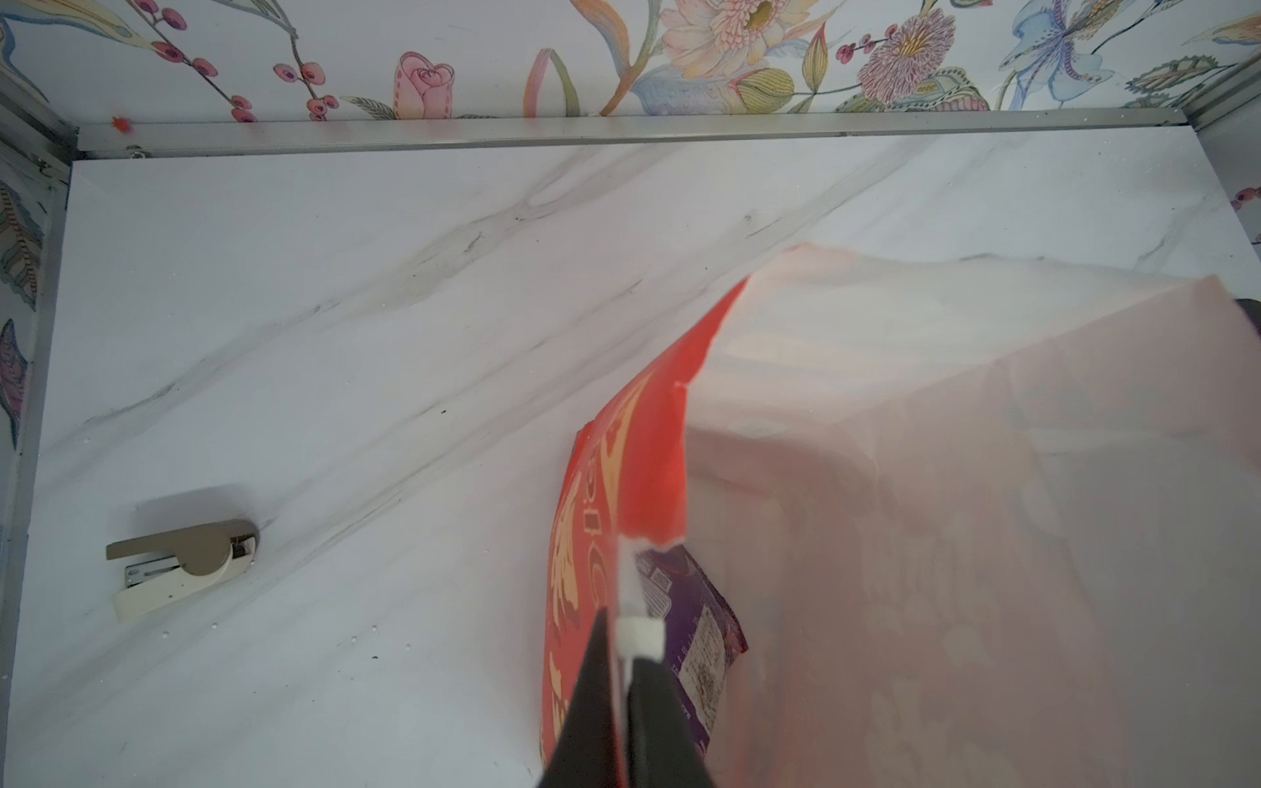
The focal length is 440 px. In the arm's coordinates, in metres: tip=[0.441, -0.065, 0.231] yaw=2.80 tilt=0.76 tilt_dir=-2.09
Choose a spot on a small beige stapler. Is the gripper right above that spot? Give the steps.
Small beige stapler: at (207, 551)
Spot straight below the gripper: (573, 557)
Offset right in the image ≈ -0.207 m
Offset up in the image ≈ 0.008 m
Image right, in the arm's axes = (cos(yaw), sin(yaw)) = (cos(2.80), sin(2.80)) = (-0.942, 0.335)
Image up, in the arm's axes = (-sin(yaw), cos(yaw)) = (-0.335, -0.942)
Move = offset right × image right + offset up × image up = -0.207 × (-0.942, 0.335) + 0.008 × (-0.335, -0.942) = (0.192, -0.077) m
New position = tip + move = (0.441, -0.065) + (0.192, -0.077) = (0.633, -0.142) m
Length of the move = √(0.192² + (-0.077)²) = 0.207 m
Lined up (within 0.02 m)? 0.207 ≥ 0.02, so no
